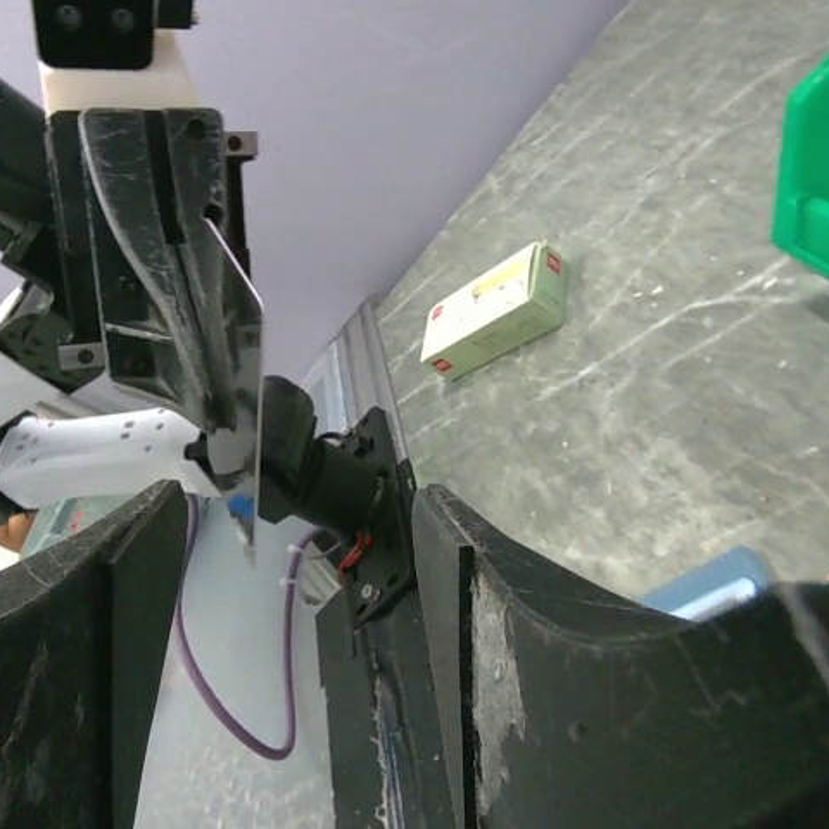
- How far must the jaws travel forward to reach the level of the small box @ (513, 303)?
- 25.7 cm
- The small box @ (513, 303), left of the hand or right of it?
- Right
